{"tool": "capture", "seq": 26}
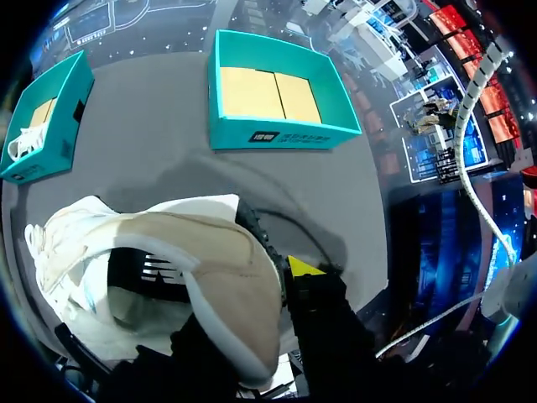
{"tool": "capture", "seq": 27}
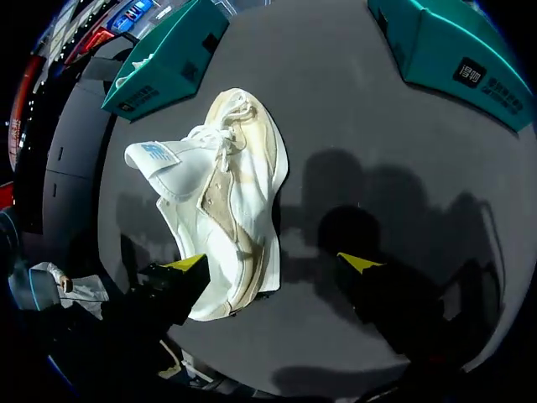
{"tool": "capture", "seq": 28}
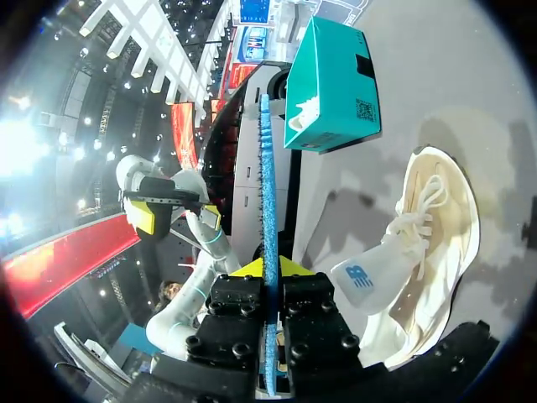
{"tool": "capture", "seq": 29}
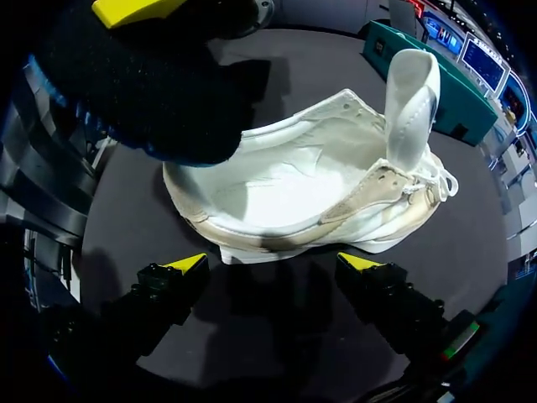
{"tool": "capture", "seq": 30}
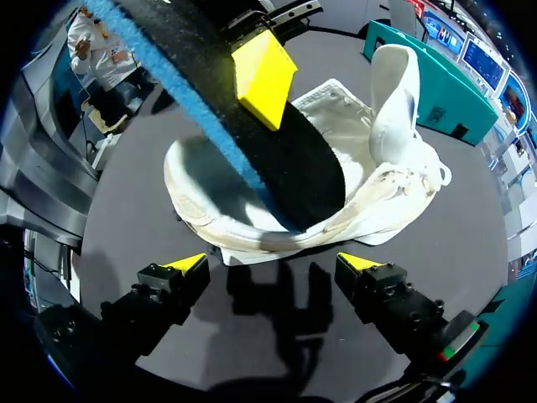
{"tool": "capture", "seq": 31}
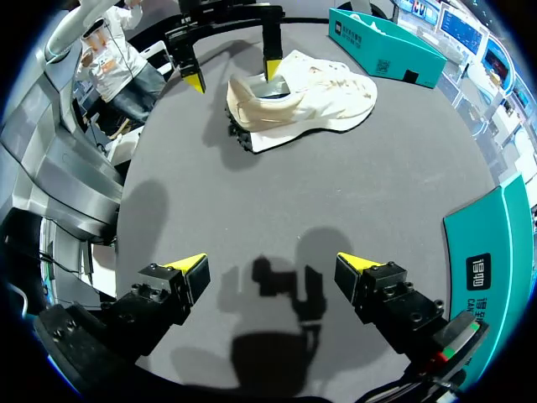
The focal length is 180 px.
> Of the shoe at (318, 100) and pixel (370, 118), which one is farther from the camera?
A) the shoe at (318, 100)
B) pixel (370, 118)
B
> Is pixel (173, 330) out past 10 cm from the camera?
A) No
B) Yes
B
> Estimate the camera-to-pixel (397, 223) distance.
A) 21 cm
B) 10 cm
A
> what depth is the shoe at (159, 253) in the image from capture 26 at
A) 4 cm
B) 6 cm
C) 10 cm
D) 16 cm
B
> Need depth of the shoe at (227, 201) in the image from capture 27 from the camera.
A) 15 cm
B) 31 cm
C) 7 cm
A
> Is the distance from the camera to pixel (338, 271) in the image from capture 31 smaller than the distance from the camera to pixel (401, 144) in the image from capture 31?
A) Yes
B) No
A
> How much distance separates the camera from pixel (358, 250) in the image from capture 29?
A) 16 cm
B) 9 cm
A
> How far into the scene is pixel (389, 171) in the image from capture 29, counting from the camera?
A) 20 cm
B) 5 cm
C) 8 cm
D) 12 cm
C
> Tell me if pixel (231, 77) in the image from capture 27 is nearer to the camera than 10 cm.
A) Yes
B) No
B
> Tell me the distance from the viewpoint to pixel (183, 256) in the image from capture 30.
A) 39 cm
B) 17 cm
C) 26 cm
B
